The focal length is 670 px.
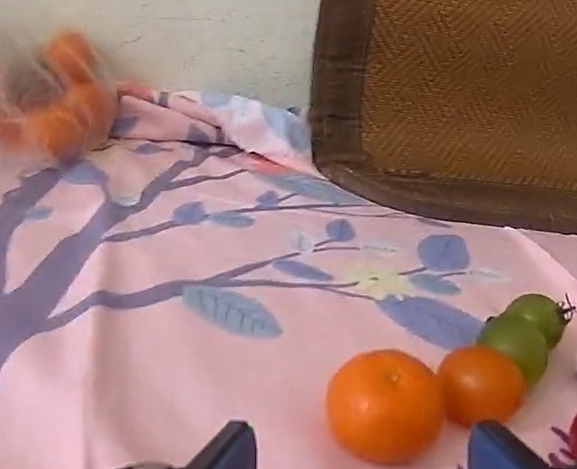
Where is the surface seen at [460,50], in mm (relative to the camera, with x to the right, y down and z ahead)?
(118, -130, 446)

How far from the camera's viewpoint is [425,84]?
460mm

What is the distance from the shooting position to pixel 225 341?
9.95 inches

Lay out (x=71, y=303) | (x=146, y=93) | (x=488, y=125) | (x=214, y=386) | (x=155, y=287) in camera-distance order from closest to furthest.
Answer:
1. (x=214, y=386)
2. (x=71, y=303)
3. (x=155, y=287)
4. (x=146, y=93)
5. (x=488, y=125)

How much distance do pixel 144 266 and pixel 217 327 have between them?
0.166 ft

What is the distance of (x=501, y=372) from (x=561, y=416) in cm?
4.3

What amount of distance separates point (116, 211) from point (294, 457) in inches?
6.68

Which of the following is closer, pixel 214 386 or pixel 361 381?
pixel 361 381

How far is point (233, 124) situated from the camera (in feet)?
1.42

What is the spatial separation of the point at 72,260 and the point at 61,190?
0.228ft

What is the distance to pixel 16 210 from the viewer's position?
12.11 inches

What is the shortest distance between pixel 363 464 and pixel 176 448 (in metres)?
0.06

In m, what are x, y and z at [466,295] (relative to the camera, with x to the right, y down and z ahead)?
(0.086, 0.029, 0.317)

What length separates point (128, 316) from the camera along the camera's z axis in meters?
0.25

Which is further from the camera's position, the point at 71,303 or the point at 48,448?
the point at 71,303

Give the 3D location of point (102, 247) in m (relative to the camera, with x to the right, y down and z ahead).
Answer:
(-0.083, 0.005, 0.293)

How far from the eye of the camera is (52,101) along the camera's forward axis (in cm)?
38.4

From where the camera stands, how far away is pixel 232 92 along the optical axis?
0.46 m

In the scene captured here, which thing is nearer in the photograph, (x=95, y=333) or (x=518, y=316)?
(x=95, y=333)

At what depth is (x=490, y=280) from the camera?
1.095ft

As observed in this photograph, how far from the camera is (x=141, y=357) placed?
0.23 meters

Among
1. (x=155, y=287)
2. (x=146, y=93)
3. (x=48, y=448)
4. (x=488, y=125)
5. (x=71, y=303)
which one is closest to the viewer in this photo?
(x=48, y=448)

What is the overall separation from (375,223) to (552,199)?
0.488 ft
